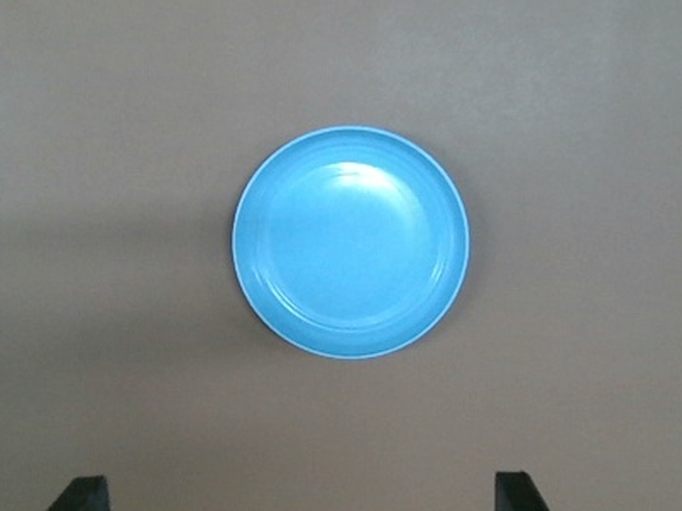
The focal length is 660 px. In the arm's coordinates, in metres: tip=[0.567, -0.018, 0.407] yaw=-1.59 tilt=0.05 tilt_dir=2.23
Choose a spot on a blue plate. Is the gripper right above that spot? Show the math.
Blue plate: at (349, 241)
Going straight down, the gripper lands at: (349, 243)
Error right in the picture ≈ 0.000 m
Error up in the picture ≈ 0.003 m
Picture right, in the arm's axes = (cos(yaw), sin(yaw)) = (cos(-1.59), sin(-1.59)) = (-0.019, -1.000)
Picture up, in the arm's axes = (-sin(yaw), cos(yaw)) = (1.000, -0.019)
Move = error right · picture right + error up · picture up = 0.000 · (-0.019, -1.000) + 0.003 · (1.000, -0.019) = (0.003, 0.000) m
Target = tip + move = (0.567, -0.018) + (0.003, 0.000) = (0.570, -0.018) m
Length of the move = √(0.003² + 0.000²) = 0.003 m
Lined up (within 0.02 m)? 0.003 < 0.02, so yes
